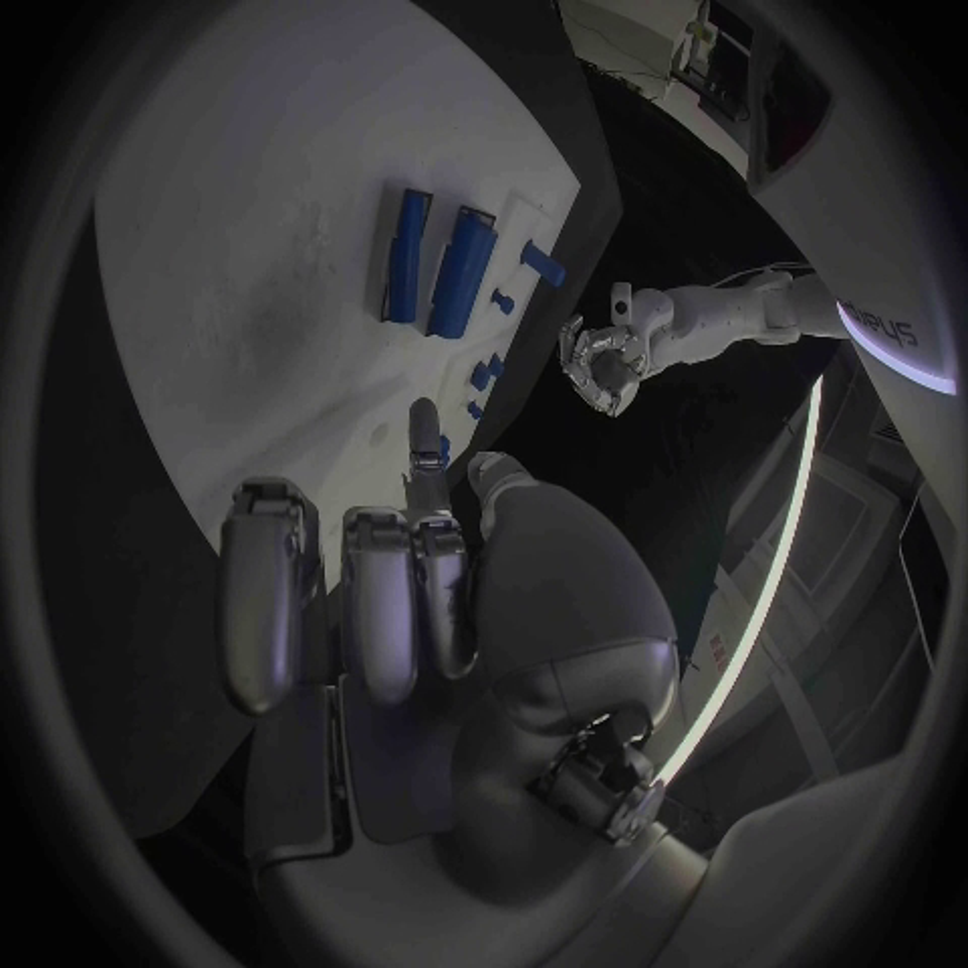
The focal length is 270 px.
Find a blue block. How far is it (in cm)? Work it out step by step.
Pixel: (468, 253)
Endpoints: (440, 335), (480, 217)
Size in the image = √((480 − 440)² + (335 − 217)²) = 125 px
True size ≈ 6.3 cm
Depth = focal length × true size ÷ size in the image = 270 × 6.3 ÷ 125 = 13.6 cm
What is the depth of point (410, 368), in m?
0.20
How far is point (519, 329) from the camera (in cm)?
37.5
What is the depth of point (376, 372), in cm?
17.0
